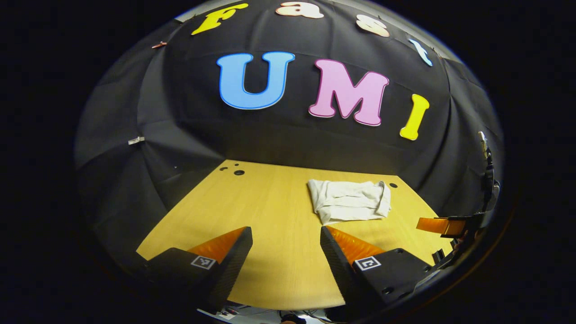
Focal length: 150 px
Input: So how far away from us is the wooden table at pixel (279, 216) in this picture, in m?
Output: 0.435 m
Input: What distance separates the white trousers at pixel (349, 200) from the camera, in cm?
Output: 51.5 cm
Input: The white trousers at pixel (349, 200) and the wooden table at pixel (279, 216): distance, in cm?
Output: 28.5 cm
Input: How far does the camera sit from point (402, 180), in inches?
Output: 27.8 in
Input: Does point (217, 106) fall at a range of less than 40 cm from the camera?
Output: no
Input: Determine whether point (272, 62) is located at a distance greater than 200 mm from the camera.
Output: yes
